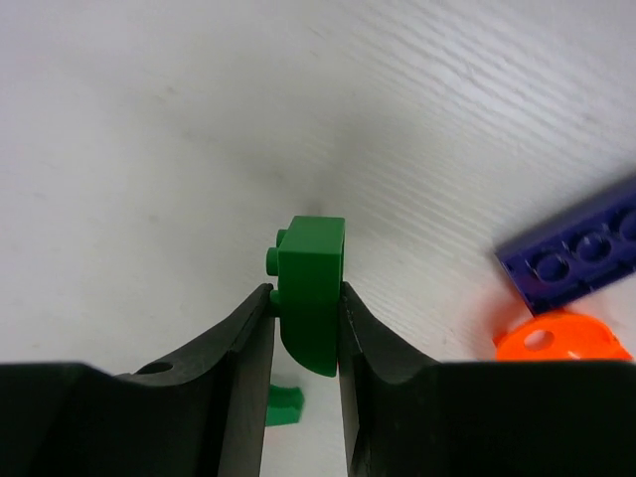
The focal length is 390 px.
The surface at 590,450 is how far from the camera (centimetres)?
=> 2.9
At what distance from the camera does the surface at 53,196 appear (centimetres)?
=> 19.0
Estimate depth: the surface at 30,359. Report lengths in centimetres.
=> 22.9
